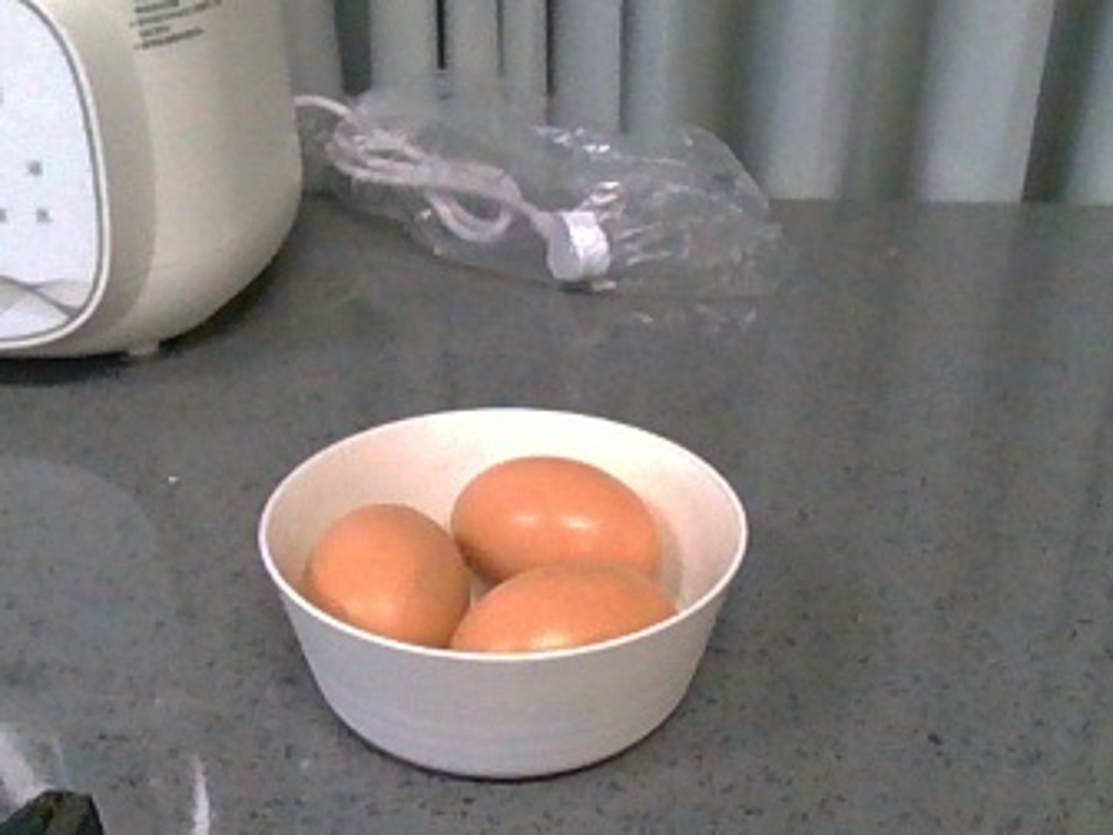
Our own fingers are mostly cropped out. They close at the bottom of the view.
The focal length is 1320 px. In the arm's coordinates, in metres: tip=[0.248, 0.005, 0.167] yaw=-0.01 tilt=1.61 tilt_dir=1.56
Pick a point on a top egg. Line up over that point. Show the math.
Top egg: pixel (528, 515)
Where the gripper would land: below the image
Error right in the image ≈ -0.005 m
Error up in the image ≈ 0.228 m
Image right, in the arm's axes = (cos(yaw), sin(yaw)) = (cos(-0.01), sin(-0.01)) = (1.000, -0.010)
Image up, in the arm's axes = (-sin(yaw), cos(yaw)) = (0.010, 1.000)
Move = error right × image right + error up × image up = -0.005 × (1.000, -0.010) + 0.228 × (0.010, 1.000) = (-0.003, 0.228) m
Goal = tip + move = (0.248, 0.005) + (-0.003, 0.228) = (0.245, 0.233) m
Length of the move = √((-0.003)² + 0.228²) = 0.228 m
Lined up before moving (within 0.02 m)? 0.228 ≥ 0.02, so no
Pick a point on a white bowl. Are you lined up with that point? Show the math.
White bowl: pixel (455, 714)
Where the gripper would land: below the image
Error right in the image ≈ -0.023 m
Error up in the image ≈ 0.159 m
Image right, in the arm's axes = (cos(yaw), sin(yaw)) = (cos(-0.01), sin(-0.01)) = (1.000, -0.010)
Image up, in the arm's axes = (-sin(yaw), cos(yaw)) = (0.010, 1.000)
Move = error right × image right + error up × image up = -0.023 × (1.000, -0.010) + 0.159 × (0.010, 1.000) = (-0.021, 0.159) m
Goal = tip + move = (0.248, 0.005) + (-0.021, 0.159) = (0.227, 0.164) m
Length of the move = √((-0.021)² + 0.159²) = 0.160 m
Lined up (within 0.02 m)? 0.160 ≥ 0.02, so no
